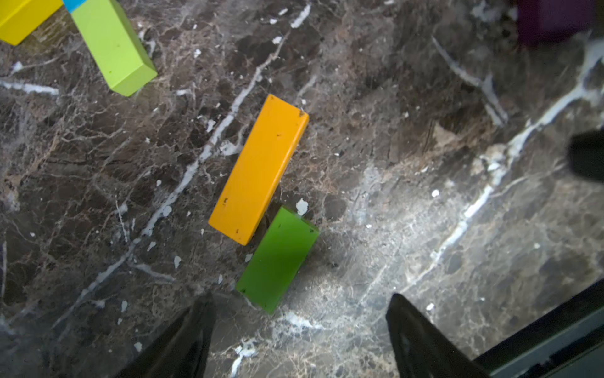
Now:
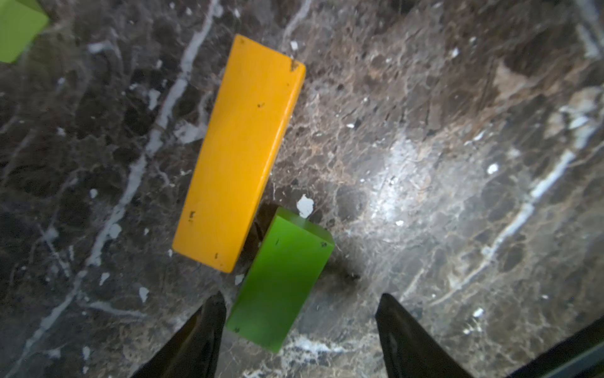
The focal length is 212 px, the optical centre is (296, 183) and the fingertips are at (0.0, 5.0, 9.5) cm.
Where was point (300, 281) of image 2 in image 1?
[293, 258]
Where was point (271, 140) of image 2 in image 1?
[283, 157]
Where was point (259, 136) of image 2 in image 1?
[275, 154]
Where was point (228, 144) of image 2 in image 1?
[256, 157]
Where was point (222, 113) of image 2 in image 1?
[254, 138]
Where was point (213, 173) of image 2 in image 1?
[242, 175]
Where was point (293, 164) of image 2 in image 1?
[296, 176]
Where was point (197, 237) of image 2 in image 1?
[226, 217]
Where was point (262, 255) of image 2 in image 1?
[268, 237]
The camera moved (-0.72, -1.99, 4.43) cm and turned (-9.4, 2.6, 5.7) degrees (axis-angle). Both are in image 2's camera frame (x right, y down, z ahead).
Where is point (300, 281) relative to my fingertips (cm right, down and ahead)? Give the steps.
Match in image 1: (293, 258)
Lens distortion: small
Corrected for the turn = (293, 258) rotated by (9.4, -2.6, -5.7) degrees = (289, 221)
Parallax in y = 221 - 281 = -60 px
Pixels from centre = 221 - 183 = 38 px
Depth = (focal length × move down - pixels from centre × move ahead) / parallax = (212 × (-1.99) - 38 × 4.43) / (-60) = (-421.88 - 168.34) / (-60) = -590.22 / (-60) = 9.8 cm
Right of the camera ≈ 0.2 cm
Down from the camera ≈ 4.3 cm
Offset = (right, down, depth) - fingertips = (0.2, 4.3, 9.8) - (0.0, 5.0, 9.5) = (0.2, -0.7, 0.3) cm
Would the fingertips close on that exact spot? maybe
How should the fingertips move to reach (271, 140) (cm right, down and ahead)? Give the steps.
Match in image 1: (283, 157)
Lens distortion: small
Corrected for the turn = (283, 157) rotated by (9.4, -2.6, -5.7) degrees = (268, 122)
Parallax in y = 122 - 140 = -18 px
Pixels from centre = 122 - 183 = -61 px
Depth = (focal length × move down - pixels from centre × move ahead) / parallax = (212 × (-1.99) - (-61) × 4.43) / (-18) = (-421.88 - (-270.23)) / (-18) = -151.65 / (-18) = 8.4 cm
Right of the camera = (x - centre x) × depth / focal length = (271 - 296) × 8.4 / 212 = -1.0 cm
Down from the camera = (y - centre y) × depth / focal length = (140 - 183) × 8.4 / 212 = -1.7 cm
Offset = (right, down, depth) - fingertips = (-1.0, -1.7, 8.4) - (0.0, 5.0, 9.5) = (-1.0, -6.7, -1.1) cm
Would the fingertips close on that exact spot? no
